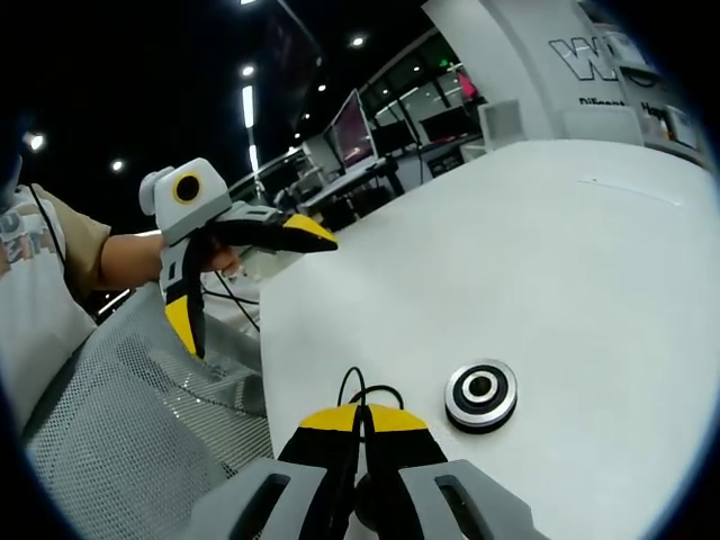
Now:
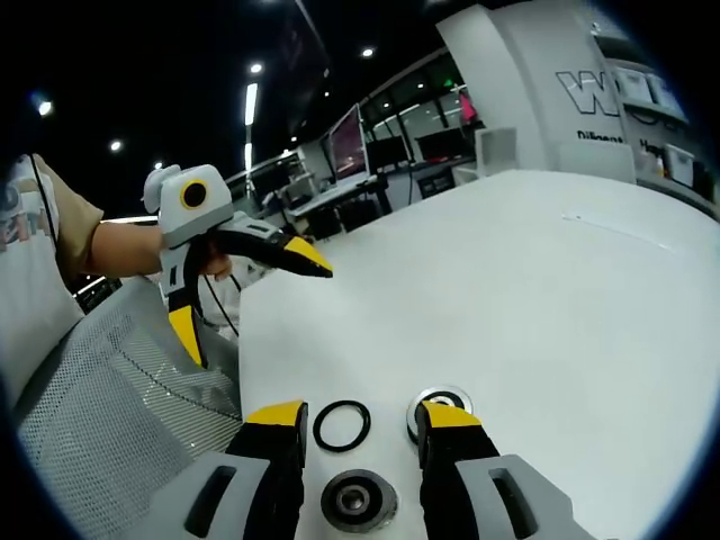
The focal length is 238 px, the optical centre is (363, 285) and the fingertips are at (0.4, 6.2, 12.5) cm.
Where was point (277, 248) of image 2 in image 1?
[276, 227]
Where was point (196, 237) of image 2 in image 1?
[195, 232]
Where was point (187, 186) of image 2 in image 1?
[179, 180]
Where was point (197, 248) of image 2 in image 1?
[197, 242]
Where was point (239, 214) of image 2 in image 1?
[238, 203]
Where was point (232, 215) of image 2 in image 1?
[230, 205]
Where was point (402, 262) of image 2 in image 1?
[419, 239]
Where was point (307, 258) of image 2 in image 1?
[308, 231]
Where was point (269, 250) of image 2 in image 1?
[269, 232]
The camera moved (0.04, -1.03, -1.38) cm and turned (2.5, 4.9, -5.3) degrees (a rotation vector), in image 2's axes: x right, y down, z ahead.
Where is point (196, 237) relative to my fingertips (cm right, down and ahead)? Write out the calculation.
Same point in image 1: (195, 232)
Lens distortion: too large to triangulate
Depth by eye ≈ 18.9 cm
Right of the camera ≈ -16.4 cm
Down from the camera ≈ -4.7 cm
From the fingertips = (right, down, depth) - fingertips = (-16.4, -4.7, 18.9) - (0.4, 6.2, 12.5) = (-16.8, -10.9, 6.4) cm
Between the fingers? no
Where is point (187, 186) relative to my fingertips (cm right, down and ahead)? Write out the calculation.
Same point in image 1: (179, 180)
Lens distortion: too large to triangulate
Depth by eye ≈ 15.6 cm
Right of the camera ≈ -15.7 cm
Down from the camera ≈ -8.9 cm
From the fingertips = (right, down, depth) - fingertips = (-15.7, -8.9, 15.6) - (0.4, 6.2, 12.5) = (-16.1, -15.1, 3.1) cm
Between the fingers? no
